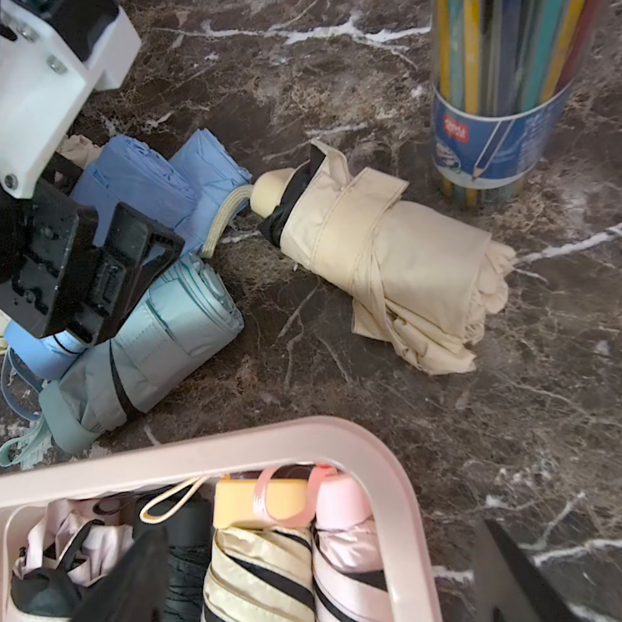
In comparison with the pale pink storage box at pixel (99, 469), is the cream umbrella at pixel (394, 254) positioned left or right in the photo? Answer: right
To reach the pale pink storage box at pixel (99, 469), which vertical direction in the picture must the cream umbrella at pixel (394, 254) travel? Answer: down
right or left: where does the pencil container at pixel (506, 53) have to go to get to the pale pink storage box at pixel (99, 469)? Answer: left
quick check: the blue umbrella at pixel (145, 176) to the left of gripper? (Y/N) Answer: Y
